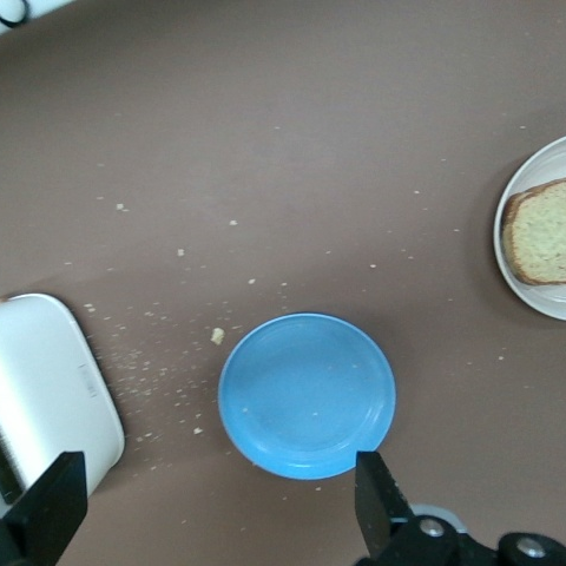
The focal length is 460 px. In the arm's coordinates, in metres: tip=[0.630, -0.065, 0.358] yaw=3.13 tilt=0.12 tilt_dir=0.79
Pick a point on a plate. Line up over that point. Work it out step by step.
Plate: pixel (307, 383)
Where the gripper would land: (269, 286)
Gap right in the picture ≈ 0.043 m
Gap up in the picture ≈ -0.114 m
Picture right, in the arm's axes = (cos(yaw), sin(yaw)) = (cos(3.13), sin(3.13)) = (-1.000, 0.012)
Picture up, in the arm's axes = (-sin(yaw), cos(yaw)) = (-0.012, -1.000)
Move = gap right × picture right + gap up × picture up = 0.043 × (-1.000, 0.012) + (-0.114) × (-0.012, -1.000) = (-0.042, 0.115) m
Goal = tip + move = (0.630, -0.065) + (-0.042, 0.115) = (0.588, 0.050) m
Length of the move = √((-0.042)² + 0.115²) = 0.122 m
Already lined up (within 0.02 m)? 0.122 ≥ 0.02, so no
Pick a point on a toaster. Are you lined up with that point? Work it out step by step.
Toaster: pixel (5, 372)
Where the gripper would land: (269, 286)
Gap right in the picture ≈ -0.223 m
Gap up in the picture ≈ -0.047 m
Picture right, in the arm's axes = (cos(yaw), sin(yaw)) = (cos(3.13), sin(3.13)) = (-1.000, 0.012)
Picture up, in the arm's axes = (-sin(yaw), cos(yaw)) = (-0.012, -1.000)
Move = gap right × picture right + gap up × picture up = -0.223 × (-1.000, 0.012) + (-0.047) × (-0.012, -1.000) = (0.224, 0.044) m
Goal = tip + move = (0.630, -0.065) + (0.224, 0.044) = (0.854, -0.021) m
Length of the move = √(0.224² + 0.044²) = 0.228 m
Lined up (within 0.02 m)? 0.228 ≥ 0.02, so no
